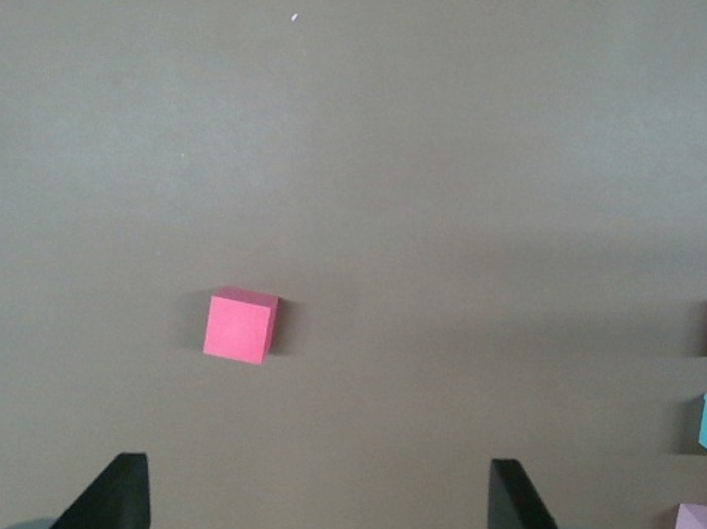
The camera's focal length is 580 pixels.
<question>Next, the distance between point (594, 254) and point (250, 271). Measure in millimeters. Answer in a sentence.</question>
<answer>The straight-line distance between point (594, 254) and point (250, 271) is 368 millimetres.</answer>
<question>From this vantage point, how far off is point (81, 108)? Measure in millimeters. Answer in a sentence.</question>
<answer>Point (81, 108) is at a depth of 602 millimetres.</answer>
<question>distance point (668, 428) and point (706, 78)
Measure in millimeters. Answer in a sentence.</question>
<answer>As the crow flies, point (668, 428) to point (706, 78) is 378 millimetres.</answer>
<question>Estimate the camera's range to point (35, 452). Measure in millimeters. Answer in a sentence.</question>
<answer>The distance from the camera to point (35, 452) is 652 millimetres.</answer>
<question>how far is point (470, 183) from point (81, 108) in real life
Measure in millimeters. Answer in a sentence.</question>
<answer>From point (81, 108) to point (470, 183) it is 412 millimetres.</answer>
<question>Find the distance between point (470, 183) and the camera. Measure in millimeters. Answer in a sentence.</question>
<answer>From the viewpoint of this photo, point (470, 183) is 608 millimetres away.</answer>
<question>please estimate depth for point (250, 271)
Measure in millimeters. Answer in a sentence.</question>
<answer>From the viewpoint of this photo, point (250, 271) is 623 millimetres away.</answer>
